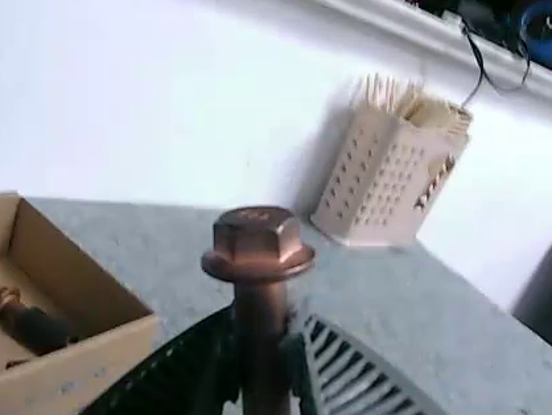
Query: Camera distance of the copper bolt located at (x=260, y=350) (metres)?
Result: Roughly 0.116 metres from the viewpoint.
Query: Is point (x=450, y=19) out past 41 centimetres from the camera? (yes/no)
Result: yes
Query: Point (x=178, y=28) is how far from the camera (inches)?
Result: About 20.4 inches from the camera.
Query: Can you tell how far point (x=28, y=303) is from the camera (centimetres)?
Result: Roughly 38.8 centimetres from the viewpoint.
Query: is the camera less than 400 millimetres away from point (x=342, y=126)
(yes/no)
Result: no
